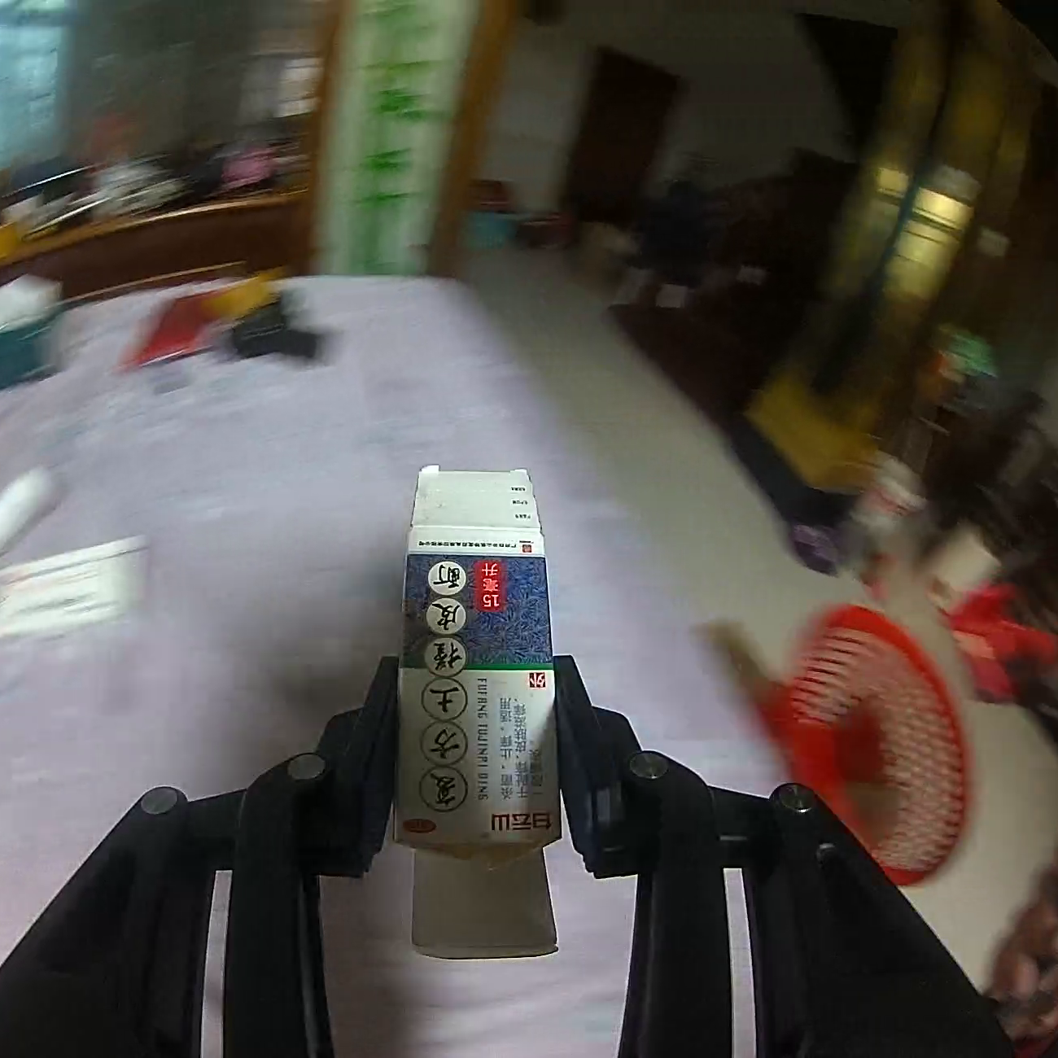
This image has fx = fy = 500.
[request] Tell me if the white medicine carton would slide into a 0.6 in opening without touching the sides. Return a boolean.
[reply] false
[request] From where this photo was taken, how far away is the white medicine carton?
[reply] 4 in
